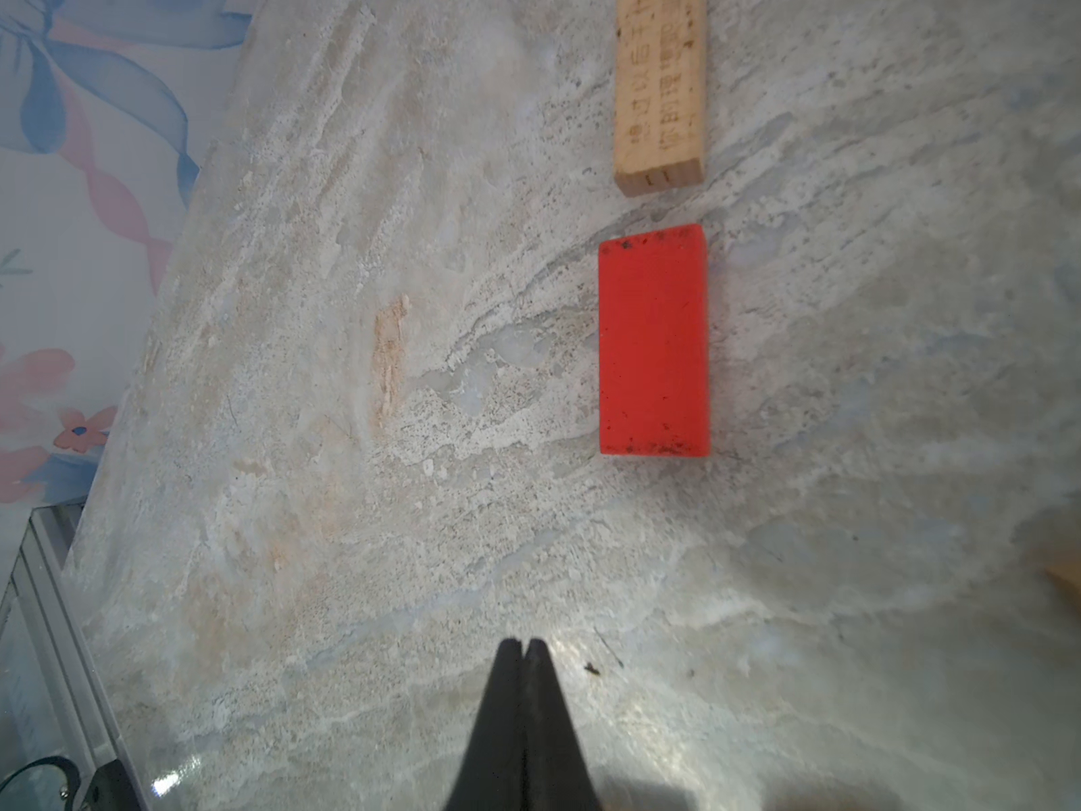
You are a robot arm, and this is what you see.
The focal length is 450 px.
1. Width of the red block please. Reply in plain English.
The red block is approximately 3.0 cm in width.
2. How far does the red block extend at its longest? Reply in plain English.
The object referred to as the red block is roughly 6.0 cm long.
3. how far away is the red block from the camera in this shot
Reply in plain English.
From the look of it, the red block is 12.9 cm from the camera.
